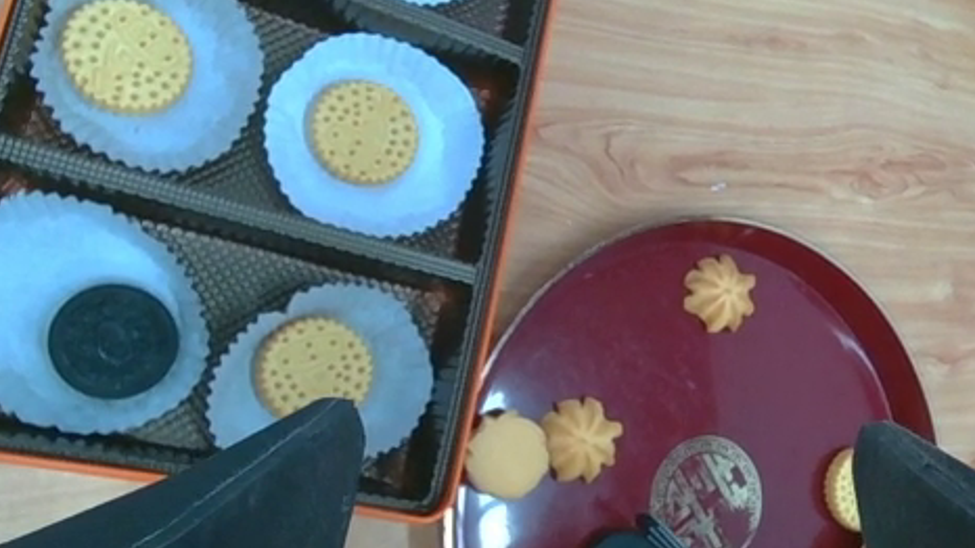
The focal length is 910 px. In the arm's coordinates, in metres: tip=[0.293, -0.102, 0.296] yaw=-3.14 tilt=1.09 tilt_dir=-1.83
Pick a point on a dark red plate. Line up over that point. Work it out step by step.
Dark red plate: at (777, 385)
Going straight down, the gripper lands at: (322, 433)
Offset right in the image ≈ 0.246 m
Offset up in the image ≈ 0.033 m
Image right, in the arm's axes = (cos(yaw), sin(yaw)) = (cos(-3.14), sin(-3.14)) = (-1.000, -0.002)
Image up, in the arm's axes = (-sin(yaw), cos(yaw)) = (0.002, -1.000)
Move = offset right × image right + offset up × image up = 0.246 × (-1.000, -0.002) + 0.033 × (0.002, -1.000) = (-0.246, -0.033) m
Goal = tip + move = (0.293, -0.102) + (-0.246, -0.033) = (0.047, -0.135) m
Distance to move = √((-0.246)² + (-0.033)²) = 0.248 m
Lined up before the move (within 0.02 m)? 0.248 ≥ 0.02, so no
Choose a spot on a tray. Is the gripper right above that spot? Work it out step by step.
Tray: at (254, 249)
Going straight down, the gripper lands at: (322, 433)
Offset right in the image ≈ -0.036 m
Offset up in the image ≈ 0.077 m
Image right, in the arm's axes = (cos(yaw), sin(yaw)) = (cos(-3.14), sin(-3.14)) = (-1.000, -0.002)
Image up, in the arm's axes = (-sin(yaw), cos(yaw)) = (0.002, -1.000)
Move = offset right × image right + offset up × image up = -0.036 × (-1.000, -0.002) + 0.077 × (0.002, -1.000) = (0.036, -0.077) m
Goal = tip + move = (0.293, -0.102) + (0.036, -0.077) = (0.329, -0.179) m
Distance to move = √(0.036² + (-0.077)²) = 0.085 m
Lined up (within 0.02 m)? 0.085 ≥ 0.02, so no
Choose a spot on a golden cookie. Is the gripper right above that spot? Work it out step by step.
Golden cookie: at (124, 44)
Going straight down, the gripper lands at: (322, 433)
Offset right in the image ≈ -0.093 m
Offset up in the image ≈ 0.152 m
Image right, in the arm's axes = (cos(yaw), sin(yaw)) = (cos(-3.14), sin(-3.14)) = (-1.000, -0.002)
Image up, in the arm's axes = (-sin(yaw), cos(yaw)) = (0.002, -1.000)
Move = offset right × image right + offset up × image up = -0.093 × (-1.000, -0.002) + 0.152 × (0.002, -1.000) = (0.093, -0.152) m
Goal = tip + move = (0.293, -0.102) + (0.093, -0.152) = (0.386, -0.254) m
Distance to move = √(0.093² + (-0.152)²) = 0.178 m
Lined up (within 0.02 m)? 0.178 ≥ 0.02, so no
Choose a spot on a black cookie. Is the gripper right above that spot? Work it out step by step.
Black cookie: at (111, 331)
Going straight down, the gripper lands at: (322, 433)
Offset right in the image ≈ -0.086 m
Offset up in the image ≈ 0.037 m
Image right, in the arm's axes = (cos(yaw), sin(yaw)) = (cos(-3.14), sin(-3.14)) = (-1.000, -0.002)
Image up, in the arm's axes = (-sin(yaw), cos(yaw)) = (0.002, -1.000)
Move = offset right × image right + offset up × image up = -0.086 × (-1.000, -0.002) + 0.037 × (0.002, -1.000) = (0.086, -0.037) m
Goal = tip + move = (0.293, -0.102) + (0.086, -0.037) = (0.379, -0.139) m
Distance to move = √(0.086² + (-0.037)²) = 0.094 m
Lined up (within 0.02 m)? 0.094 ≥ 0.02, so no
